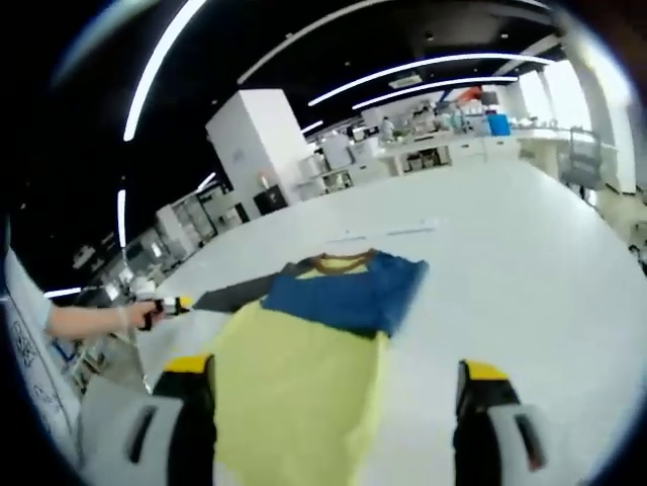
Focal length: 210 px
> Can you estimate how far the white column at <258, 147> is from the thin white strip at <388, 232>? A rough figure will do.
Somewhere around 287 cm.
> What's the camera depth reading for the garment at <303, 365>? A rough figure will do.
25 cm, roughly.
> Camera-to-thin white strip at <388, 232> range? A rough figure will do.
Somewhere near 48 cm.
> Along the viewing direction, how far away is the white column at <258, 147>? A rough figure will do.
That's 259 cm.
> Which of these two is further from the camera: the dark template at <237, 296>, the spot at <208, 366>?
The dark template at <237, 296> is more distant.
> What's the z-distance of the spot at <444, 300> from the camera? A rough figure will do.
The depth is 25 cm.
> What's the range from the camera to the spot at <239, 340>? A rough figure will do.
Close to 34 cm.
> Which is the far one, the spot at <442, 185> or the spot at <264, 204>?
The spot at <264, 204> sits farther back.
